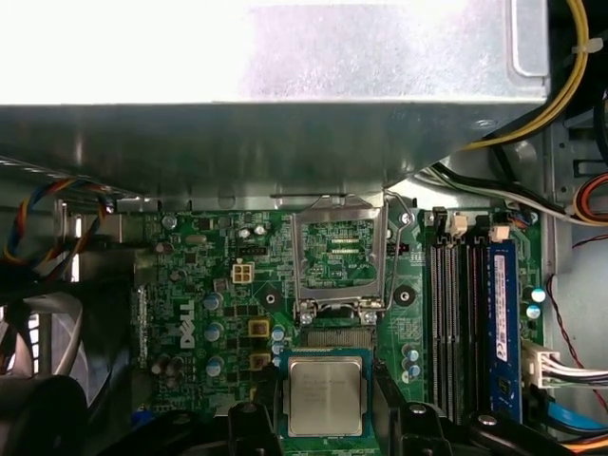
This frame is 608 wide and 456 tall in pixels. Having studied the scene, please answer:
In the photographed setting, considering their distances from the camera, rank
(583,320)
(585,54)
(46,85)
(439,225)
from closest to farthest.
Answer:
(46,85), (585,54), (439,225), (583,320)

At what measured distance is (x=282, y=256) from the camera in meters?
0.211

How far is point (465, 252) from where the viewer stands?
20.9cm

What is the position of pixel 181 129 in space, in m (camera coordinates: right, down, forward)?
(-0.028, -0.024, 0.086)

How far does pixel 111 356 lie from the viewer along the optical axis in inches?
6.05

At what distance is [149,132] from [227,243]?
0.414 ft

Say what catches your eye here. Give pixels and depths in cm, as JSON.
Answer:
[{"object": "grey power-supply box", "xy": [284, 85], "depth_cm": 7.0}, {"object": "cpu", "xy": [327, 395], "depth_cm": 14.9}, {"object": "empty socket", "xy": [329, 337], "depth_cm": 20.7}]

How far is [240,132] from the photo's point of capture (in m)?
0.089

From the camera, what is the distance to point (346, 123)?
3.28 inches

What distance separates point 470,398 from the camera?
0.208 metres

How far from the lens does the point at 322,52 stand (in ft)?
0.230

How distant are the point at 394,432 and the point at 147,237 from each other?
16.2cm

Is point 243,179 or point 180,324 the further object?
point 180,324

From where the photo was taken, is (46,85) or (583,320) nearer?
(46,85)

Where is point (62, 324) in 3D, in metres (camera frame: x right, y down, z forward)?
(-0.100, 0.038, 0.154)

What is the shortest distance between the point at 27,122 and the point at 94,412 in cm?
12.4

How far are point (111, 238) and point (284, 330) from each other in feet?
0.332

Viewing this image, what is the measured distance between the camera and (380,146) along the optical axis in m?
0.104
